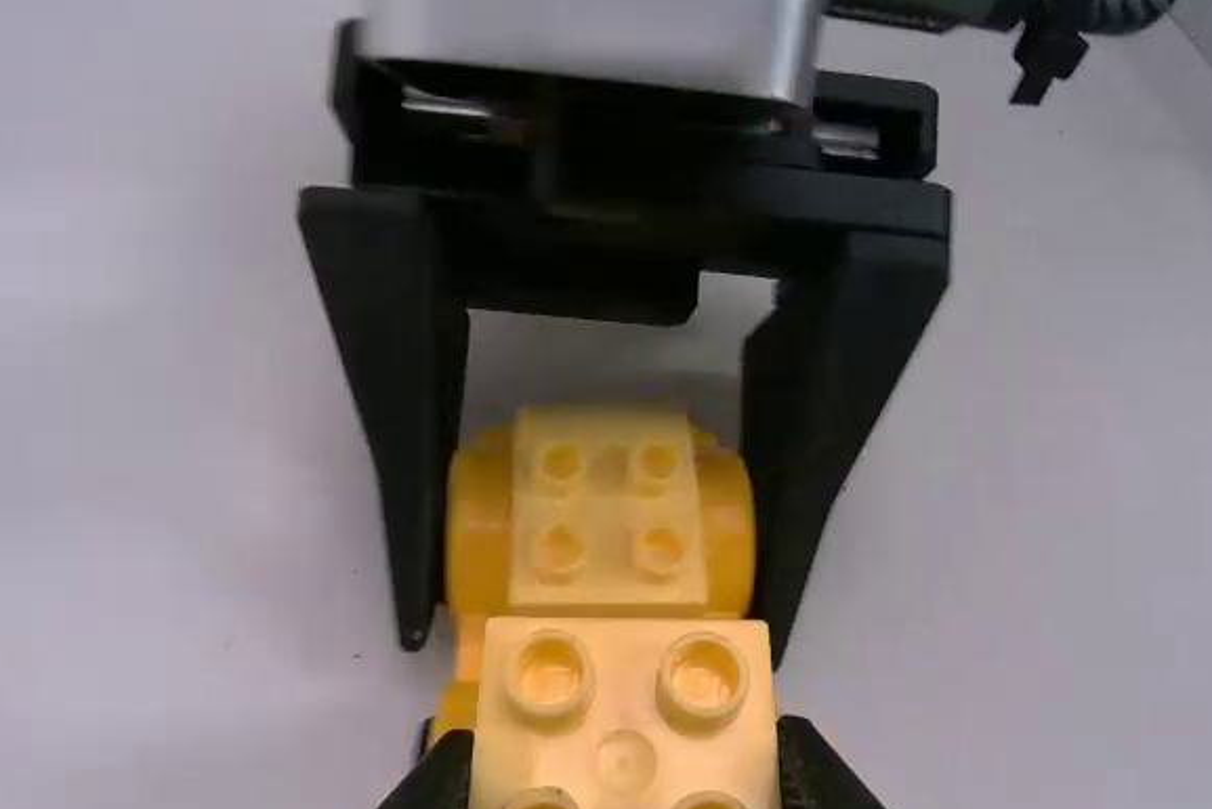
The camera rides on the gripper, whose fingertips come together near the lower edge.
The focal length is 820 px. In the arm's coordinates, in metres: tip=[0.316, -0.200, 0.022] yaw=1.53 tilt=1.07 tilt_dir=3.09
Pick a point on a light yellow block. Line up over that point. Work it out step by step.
Light yellow block: pixel (624, 770)
Going straight down, the gripper lands at: (625, 772)
Offset right in the picture ≈ 0.000 m
Offset up in the picture ≈ -0.003 m
Picture right, in the arm's axes = (cos(yaw), sin(yaw)) = (cos(1.53), sin(1.53)) = (0.041, 0.999)
Picture up, in the arm's axes = (-sin(yaw), cos(yaw)) = (-0.999, 0.041)
Move = offset right × picture right + offset up × picture up = 0.000 × (0.041, 0.999) + (-0.003) × (-0.999, 0.041) = (0.003, 0.000) m
Goal = tip + move = (0.316, -0.200) + (0.003, 0.000) = (0.319, -0.200) m
Distance to move = √(0.003² + 0.000²) = 0.003 m
Already lined up (within 0.02 m)? 0.003 < 0.02, so yes
